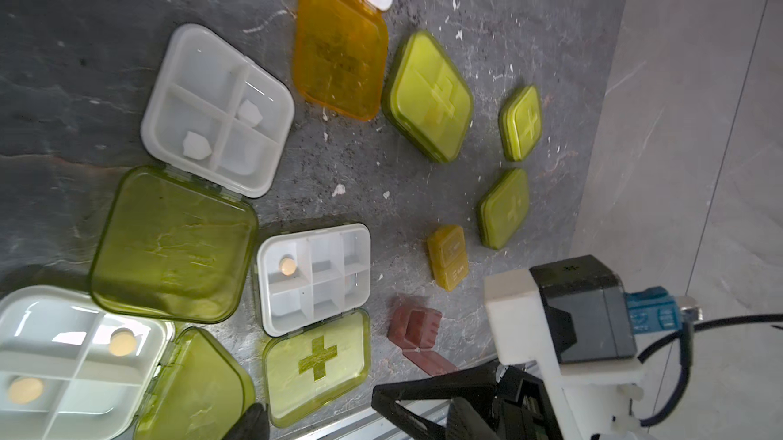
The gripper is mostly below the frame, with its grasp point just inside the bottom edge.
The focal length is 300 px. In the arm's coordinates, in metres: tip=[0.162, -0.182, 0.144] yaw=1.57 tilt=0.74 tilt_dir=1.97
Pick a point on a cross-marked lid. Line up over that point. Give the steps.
Cross-marked lid: at (318, 361)
Where the gripper would land: (238, 312)
Offset right in the picture ≈ 0.063 m
Offset up in the picture ≈ -0.059 m
Picture right, in the arm's axes = (cos(yaw), sin(yaw)) = (cos(1.57), sin(1.57)) = (0.001, 1.000)
Picture up, in the arm's axes = (-sin(yaw), cos(yaw)) = (-1.000, 0.001)
Move = offset right × picture right + offset up × picture up = 0.063 × (0.001, 1.000) + (-0.059) × (-1.000, 0.001) = (0.059, 0.063) m
New position = tip + move = (0.162, -0.182) + (0.059, 0.063) = (0.221, -0.119) m
Distance to move = √(0.059² + 0.063²) = 0.086 m
Lined up before moving (within 0.02 m)? 0.086 ≥ 0.02, so no
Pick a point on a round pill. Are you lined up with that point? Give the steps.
Round pill: at (27, 387)
Where the gripper would land: (238, 312)
Offset right in the picture ≈ -0.090 m
Offset up in the picture ≈ -0.011 m
Picture right, in the arm's axes = (cos(yaw), sin(yaw)) = (cos(1.57), sin(1.57)) = (0.001, 1.000)
Picture up, in the arm's axes = (-sin(yaw), cos(yaw)) = (-1.000, 0.001)
Move = offset right × picture right + offset up × picture up = -0.090 × (0.001, 1.000) + (-0.011) × (-1.000, 0.001) = (0.011, -0.090) m
New position = tip + move = (0.162, -0.182) + (0.011, -0.090) = (0.173, -0.272) m
Distance to move = √(0.011² + (-0.090)²) = 0.091 m
Lined up (within 0.02 m)? 0.091 ≥ 0.02, so no
